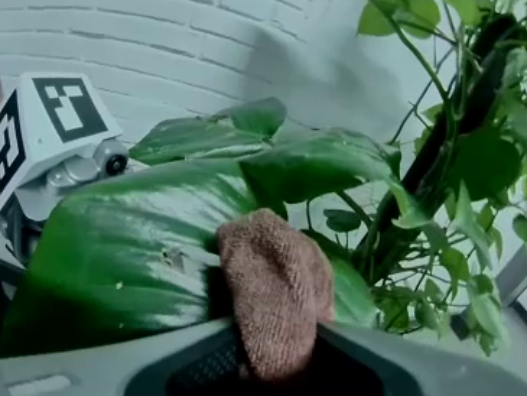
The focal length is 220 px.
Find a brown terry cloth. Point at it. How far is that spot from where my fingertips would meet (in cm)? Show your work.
Where the fingertips would meet: pixel (266, 307), depth ≈ 10.7 cm
Brown terry cloth: pixel (279, 275), depth ≈ 9.3 cm
Forward = object depth − fingertip depth = 9.3 − 10.7 = -1.4 cm
Right of the fingertips ≈ 0.7 cm
Down from the fingertips ≈ -2.2 cm
Distance = √(forward² + right² + down²) = √((-1.4)² + 0.7² + (-2.2)²) = 2.7 cm
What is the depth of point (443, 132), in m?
0.286
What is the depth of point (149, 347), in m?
0.062
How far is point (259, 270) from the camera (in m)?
0.096
